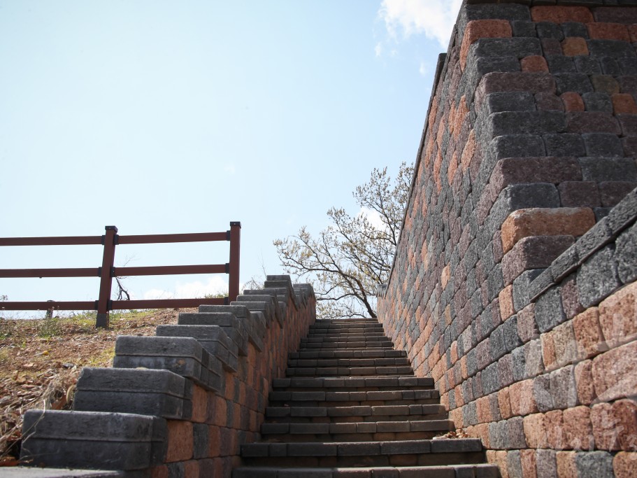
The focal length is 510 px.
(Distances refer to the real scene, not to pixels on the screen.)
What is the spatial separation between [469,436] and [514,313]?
1647mm

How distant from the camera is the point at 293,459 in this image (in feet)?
14.1

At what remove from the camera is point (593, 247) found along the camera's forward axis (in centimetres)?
222

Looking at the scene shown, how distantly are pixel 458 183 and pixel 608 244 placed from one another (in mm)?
2185

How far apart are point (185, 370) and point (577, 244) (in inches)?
83.4

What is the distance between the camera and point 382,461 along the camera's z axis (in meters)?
4.22

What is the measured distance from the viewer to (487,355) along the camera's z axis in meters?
3.76

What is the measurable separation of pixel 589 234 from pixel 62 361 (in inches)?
184

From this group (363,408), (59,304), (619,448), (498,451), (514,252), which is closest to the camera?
(619,448)

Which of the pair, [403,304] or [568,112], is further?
[403,304]

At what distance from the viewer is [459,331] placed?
4517mm

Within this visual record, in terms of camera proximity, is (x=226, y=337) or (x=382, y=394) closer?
(x=226, y=337)

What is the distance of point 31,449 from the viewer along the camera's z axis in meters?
2.15

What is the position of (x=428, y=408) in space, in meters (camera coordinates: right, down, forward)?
(1.12, 1.72, 5.14)

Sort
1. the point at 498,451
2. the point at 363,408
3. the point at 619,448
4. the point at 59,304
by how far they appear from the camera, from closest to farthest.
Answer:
the point at 619,448
the point at 498,451
the point at 363,408
the point at 59,304

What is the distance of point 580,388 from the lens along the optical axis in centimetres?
244

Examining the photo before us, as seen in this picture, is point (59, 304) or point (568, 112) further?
point (59, 304)

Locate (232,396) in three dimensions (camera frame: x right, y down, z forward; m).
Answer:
(-0.65, 1.19, 3.83)

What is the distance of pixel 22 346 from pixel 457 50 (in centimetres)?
549

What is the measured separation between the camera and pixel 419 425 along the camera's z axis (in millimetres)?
4739

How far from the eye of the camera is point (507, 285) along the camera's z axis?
3.27m

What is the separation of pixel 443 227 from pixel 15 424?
3.82 m

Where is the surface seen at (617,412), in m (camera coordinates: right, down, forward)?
(1.28, 0.74, 2.15)
